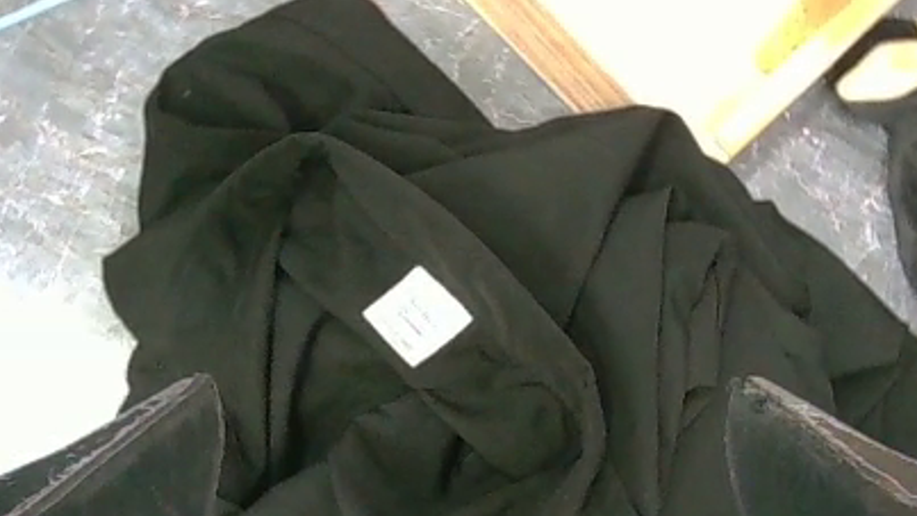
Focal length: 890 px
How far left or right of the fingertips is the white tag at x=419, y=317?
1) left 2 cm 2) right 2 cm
1)
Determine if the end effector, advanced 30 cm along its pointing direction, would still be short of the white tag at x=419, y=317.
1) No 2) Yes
1)
